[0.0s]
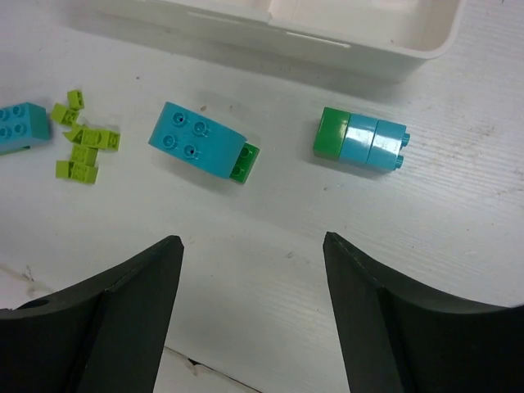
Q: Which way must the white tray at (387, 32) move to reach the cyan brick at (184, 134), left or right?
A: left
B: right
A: A
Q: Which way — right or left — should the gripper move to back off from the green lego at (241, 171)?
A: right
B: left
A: A
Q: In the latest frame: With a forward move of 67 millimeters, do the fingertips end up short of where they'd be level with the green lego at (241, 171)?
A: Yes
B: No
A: A
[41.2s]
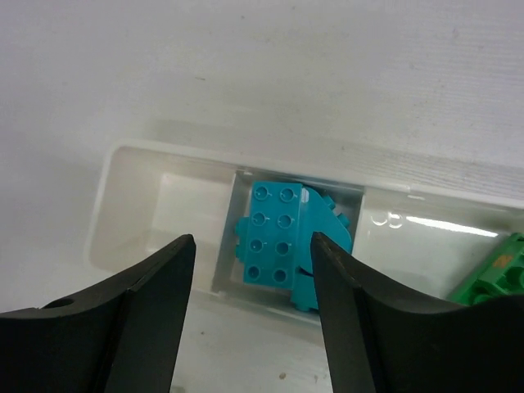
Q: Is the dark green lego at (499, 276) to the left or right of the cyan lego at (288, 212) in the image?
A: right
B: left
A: A
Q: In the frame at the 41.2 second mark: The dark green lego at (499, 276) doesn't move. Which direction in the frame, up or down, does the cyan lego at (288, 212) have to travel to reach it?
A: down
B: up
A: A
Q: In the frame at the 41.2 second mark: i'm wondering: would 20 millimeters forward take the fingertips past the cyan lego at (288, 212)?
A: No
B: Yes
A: A
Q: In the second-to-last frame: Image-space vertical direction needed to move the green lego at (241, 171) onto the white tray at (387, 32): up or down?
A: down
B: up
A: B
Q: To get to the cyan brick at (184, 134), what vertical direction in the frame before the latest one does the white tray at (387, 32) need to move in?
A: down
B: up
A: A
